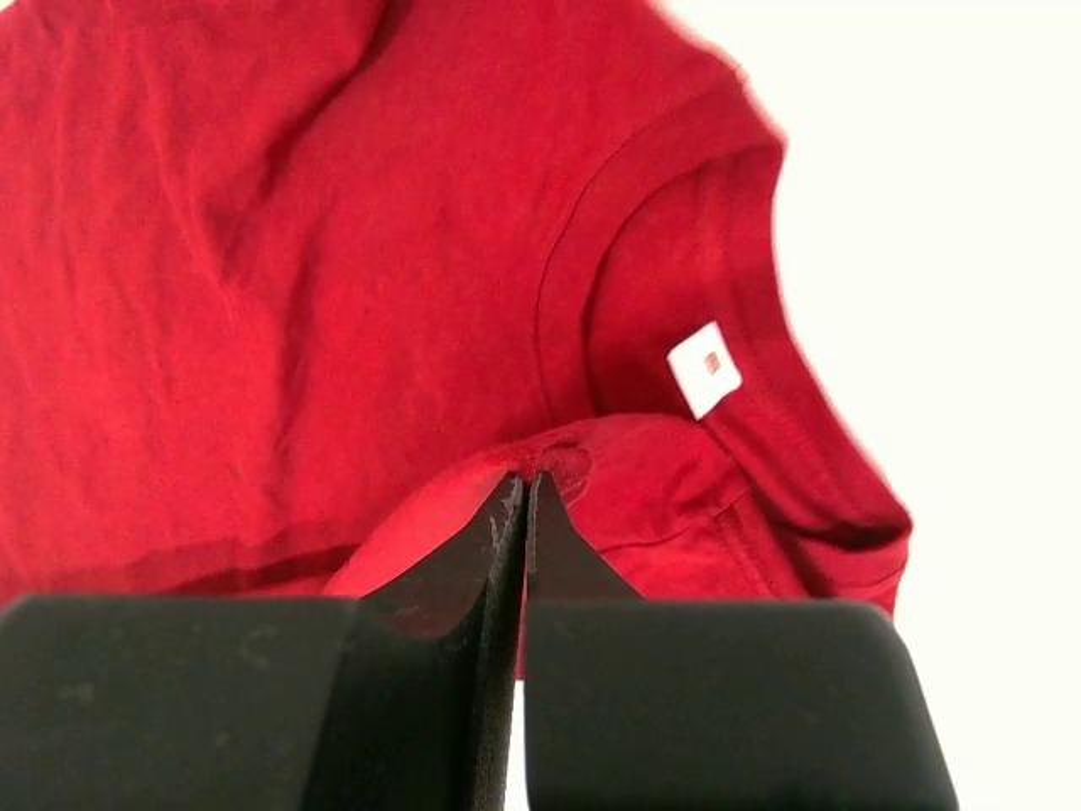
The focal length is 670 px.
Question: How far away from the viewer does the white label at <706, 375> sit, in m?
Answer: around 0.24m

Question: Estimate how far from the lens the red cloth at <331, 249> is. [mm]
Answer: around 274mm

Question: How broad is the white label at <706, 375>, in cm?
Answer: around 2cm

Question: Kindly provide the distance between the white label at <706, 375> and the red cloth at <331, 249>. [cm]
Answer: around 16cm

